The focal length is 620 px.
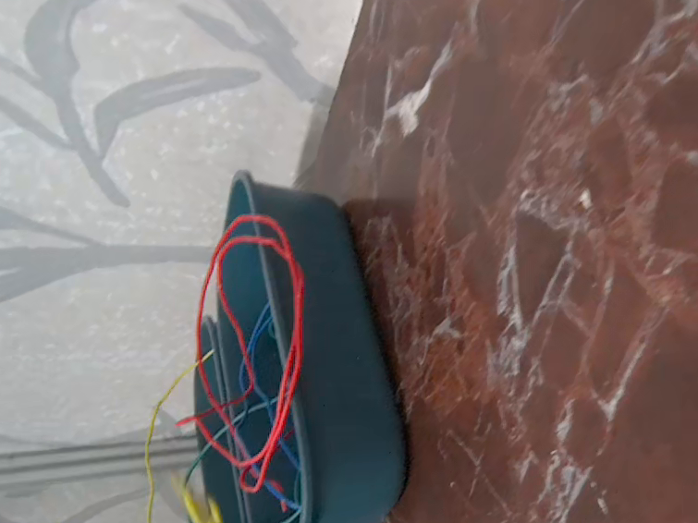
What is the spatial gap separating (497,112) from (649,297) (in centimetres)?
12.2

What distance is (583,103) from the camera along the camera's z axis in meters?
0.23

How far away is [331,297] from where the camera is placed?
0.40m

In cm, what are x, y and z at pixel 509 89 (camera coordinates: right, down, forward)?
(7.1, -7.0, 28.0)

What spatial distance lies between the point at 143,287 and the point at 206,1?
304 mm

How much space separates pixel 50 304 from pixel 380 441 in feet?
1.47

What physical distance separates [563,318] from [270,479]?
295 millimetres

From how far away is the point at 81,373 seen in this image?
80.5 centimetres

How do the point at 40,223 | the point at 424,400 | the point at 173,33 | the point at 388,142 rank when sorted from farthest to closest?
the point at 40,223 > the point at 173,33 > the point at 388,142 > the point at 424,400

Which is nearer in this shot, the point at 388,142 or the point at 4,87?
the point at 388,142

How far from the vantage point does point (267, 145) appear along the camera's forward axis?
585 millimetres

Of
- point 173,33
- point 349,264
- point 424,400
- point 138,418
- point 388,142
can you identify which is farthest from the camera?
point 138,418

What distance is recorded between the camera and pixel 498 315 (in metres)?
0.28

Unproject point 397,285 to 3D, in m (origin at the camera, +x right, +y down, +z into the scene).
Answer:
(0.031, 0.015, 0.390)

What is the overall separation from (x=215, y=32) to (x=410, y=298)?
24.0cm

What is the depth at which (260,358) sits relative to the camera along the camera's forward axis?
1.774 feet

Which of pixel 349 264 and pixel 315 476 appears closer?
pixel 315 476

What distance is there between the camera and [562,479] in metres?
0.23

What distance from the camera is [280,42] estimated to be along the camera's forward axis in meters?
0.51

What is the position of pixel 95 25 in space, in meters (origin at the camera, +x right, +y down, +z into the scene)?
(-0.148, -0.134, 0.497)

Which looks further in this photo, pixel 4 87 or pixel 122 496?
pixel 122 496

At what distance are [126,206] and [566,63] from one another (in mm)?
459

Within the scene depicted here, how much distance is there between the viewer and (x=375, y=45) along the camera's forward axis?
1.386 feet
